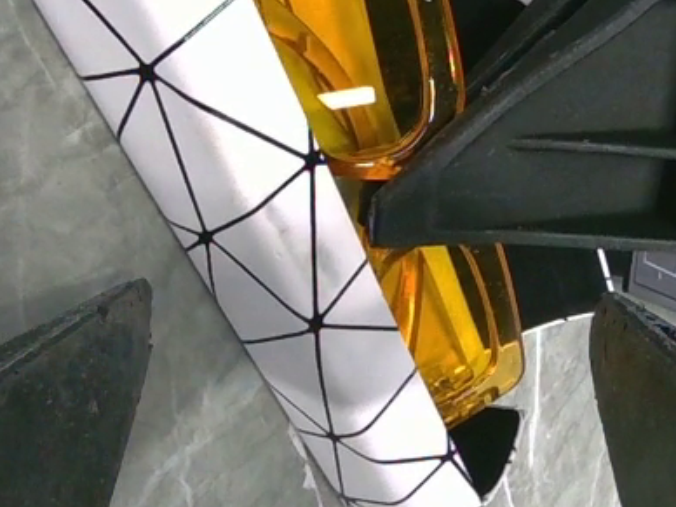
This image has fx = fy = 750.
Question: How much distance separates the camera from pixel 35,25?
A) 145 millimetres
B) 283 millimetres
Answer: A

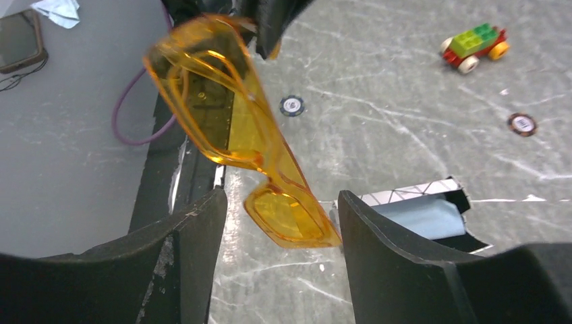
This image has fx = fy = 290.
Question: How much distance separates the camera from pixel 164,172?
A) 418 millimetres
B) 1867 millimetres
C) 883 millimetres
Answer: A

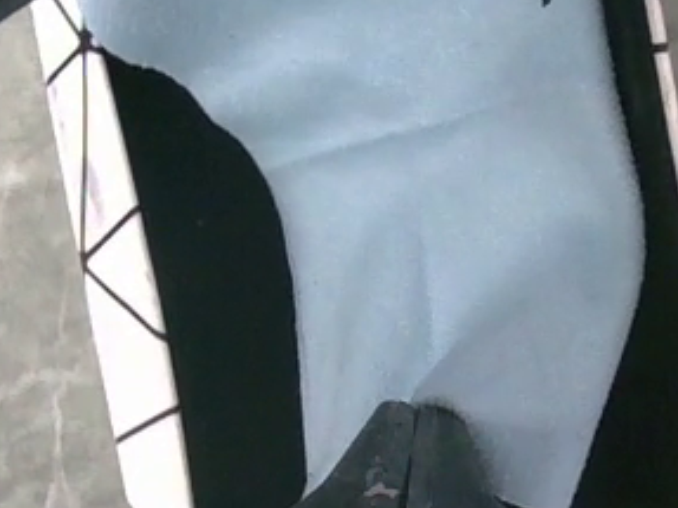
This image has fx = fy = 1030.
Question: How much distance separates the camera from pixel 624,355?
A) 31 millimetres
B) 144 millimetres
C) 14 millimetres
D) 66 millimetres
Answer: B

